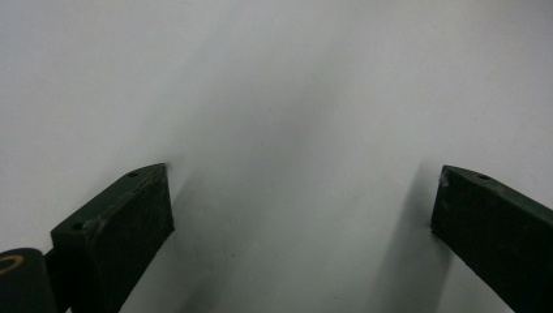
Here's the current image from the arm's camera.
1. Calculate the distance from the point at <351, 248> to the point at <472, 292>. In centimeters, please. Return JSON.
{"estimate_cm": 3.9}
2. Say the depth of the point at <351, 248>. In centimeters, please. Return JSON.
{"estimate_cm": 9.6}
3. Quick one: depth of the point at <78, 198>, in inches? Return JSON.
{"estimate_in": 3.9}
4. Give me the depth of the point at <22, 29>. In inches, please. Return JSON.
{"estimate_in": 4.7}
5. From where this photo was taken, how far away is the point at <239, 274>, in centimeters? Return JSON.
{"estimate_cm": 9.4}
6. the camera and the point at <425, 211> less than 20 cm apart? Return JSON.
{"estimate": true}
